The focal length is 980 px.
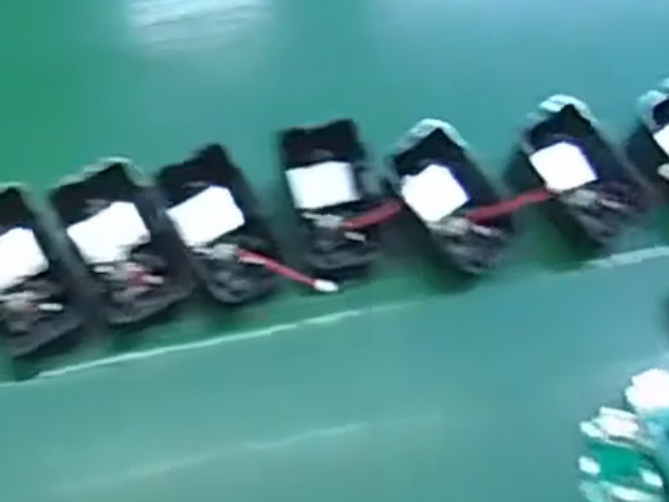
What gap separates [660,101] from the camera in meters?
0.50

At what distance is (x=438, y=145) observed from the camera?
0.47 metres

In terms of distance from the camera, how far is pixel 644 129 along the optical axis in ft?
1.66

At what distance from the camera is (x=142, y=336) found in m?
0.46

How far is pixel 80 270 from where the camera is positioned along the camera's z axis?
0.43m

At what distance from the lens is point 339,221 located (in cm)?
46.7

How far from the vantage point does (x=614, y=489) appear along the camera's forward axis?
43.3cm

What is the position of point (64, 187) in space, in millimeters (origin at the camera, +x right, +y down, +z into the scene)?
(-120, -28, 424)

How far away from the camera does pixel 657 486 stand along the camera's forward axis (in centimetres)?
43.4

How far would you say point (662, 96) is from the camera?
0.50 m
